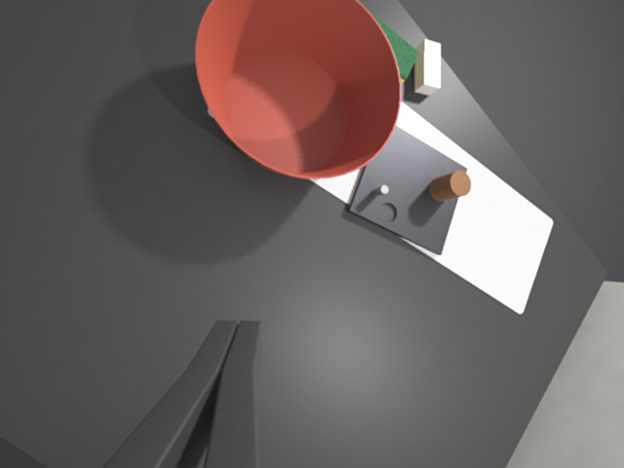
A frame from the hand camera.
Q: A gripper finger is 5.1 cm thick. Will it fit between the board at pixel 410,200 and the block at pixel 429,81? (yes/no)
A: yes
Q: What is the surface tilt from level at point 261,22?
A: 73°
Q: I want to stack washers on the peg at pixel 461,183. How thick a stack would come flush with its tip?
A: 4.7 cm
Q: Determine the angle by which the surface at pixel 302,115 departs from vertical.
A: 90°
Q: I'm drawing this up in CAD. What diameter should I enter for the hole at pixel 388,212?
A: 3.1 cm
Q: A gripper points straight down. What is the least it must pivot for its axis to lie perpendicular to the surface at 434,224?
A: 0°
